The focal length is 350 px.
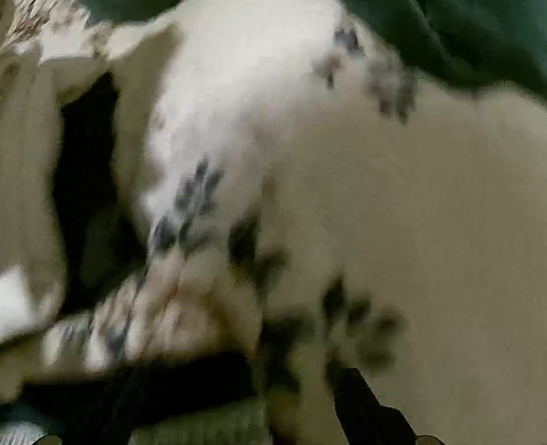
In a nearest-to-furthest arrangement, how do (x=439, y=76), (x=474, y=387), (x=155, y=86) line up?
(x=474, y=387) < (x=439, y=76) < (x=155, y=86)

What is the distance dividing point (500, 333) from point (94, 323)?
0.778 feet

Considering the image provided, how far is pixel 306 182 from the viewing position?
180 mm

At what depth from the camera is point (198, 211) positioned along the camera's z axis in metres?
0.201

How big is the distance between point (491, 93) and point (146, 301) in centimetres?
23.5

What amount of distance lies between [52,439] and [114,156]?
8.78 inches

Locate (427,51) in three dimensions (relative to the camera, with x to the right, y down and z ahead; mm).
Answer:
(88, -99, 170)

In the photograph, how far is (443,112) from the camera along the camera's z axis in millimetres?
165

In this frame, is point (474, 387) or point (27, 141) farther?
point (27, 141)

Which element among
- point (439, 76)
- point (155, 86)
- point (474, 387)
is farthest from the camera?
point (155, 86)

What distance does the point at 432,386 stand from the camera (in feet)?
0.421

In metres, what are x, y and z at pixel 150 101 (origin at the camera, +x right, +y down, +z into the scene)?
(-0.091, -0.096, 0.249)

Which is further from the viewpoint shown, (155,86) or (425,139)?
(155,86)

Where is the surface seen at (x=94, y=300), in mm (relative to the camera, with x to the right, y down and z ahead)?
(-122, 50, 212)

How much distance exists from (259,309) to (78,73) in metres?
0.253

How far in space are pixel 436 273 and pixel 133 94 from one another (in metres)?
0.252

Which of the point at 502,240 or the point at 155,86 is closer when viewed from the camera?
the point at 502,240

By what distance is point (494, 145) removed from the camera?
152 millimetres

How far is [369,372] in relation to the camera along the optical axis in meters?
0.140

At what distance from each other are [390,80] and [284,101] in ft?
0.208

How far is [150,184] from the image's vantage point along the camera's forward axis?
0.730ft

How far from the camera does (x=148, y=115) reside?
0.800 ft

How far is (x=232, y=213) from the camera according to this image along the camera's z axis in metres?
0.192
